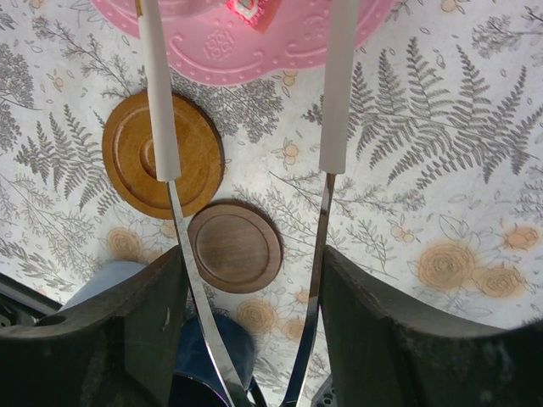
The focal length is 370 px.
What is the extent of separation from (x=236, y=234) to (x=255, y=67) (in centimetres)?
13.8

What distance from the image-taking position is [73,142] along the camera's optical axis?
0.328m

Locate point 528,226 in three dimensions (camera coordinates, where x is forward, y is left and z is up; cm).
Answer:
(27.4, -18.7, -1.7)

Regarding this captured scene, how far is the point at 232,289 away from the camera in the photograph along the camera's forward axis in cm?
33.8

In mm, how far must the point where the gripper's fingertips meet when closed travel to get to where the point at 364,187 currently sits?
164

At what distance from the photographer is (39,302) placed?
407 mm

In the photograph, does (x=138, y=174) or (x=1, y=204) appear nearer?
(x=138, y=174)

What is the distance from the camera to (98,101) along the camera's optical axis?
1.012 ft

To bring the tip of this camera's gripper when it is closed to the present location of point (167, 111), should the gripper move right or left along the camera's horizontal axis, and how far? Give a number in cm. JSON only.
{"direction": "left", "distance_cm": 2.7}

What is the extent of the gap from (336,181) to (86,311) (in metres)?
0.234

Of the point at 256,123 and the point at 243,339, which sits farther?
the point at 243,339

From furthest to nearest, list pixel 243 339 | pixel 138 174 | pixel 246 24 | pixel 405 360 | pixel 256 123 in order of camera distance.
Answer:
1. pixel 243 339
2. pixel 138 174
3. pixel 256 123
4. pixel 246 24
5. pixel 405 360

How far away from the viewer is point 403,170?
0.914 ft

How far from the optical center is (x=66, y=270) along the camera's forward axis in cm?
38.2

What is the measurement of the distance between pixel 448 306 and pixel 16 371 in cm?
32.3

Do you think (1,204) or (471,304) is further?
(1,204)

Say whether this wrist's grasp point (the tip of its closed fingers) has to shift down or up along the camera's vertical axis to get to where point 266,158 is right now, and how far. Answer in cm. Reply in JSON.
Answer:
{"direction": "up", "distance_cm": 5.6}

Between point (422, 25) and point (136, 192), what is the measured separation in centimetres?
25.6

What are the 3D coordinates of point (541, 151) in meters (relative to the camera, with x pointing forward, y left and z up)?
(0.256, -0.183, 0.035)

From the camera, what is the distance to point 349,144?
280mm

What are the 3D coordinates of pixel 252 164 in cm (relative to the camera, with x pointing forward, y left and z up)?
(30.0, 1.6, 3.2)

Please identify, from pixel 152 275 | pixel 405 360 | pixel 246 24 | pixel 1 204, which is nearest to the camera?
pixel 405 360

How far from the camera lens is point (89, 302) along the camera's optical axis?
0.088 metres

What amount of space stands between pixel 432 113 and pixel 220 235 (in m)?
0.192

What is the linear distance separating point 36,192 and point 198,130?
19.5 centimetres

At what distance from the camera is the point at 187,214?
1.038ft

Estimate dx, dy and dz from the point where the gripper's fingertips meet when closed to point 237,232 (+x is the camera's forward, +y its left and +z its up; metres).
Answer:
(0.168, 0.022, -0.005)
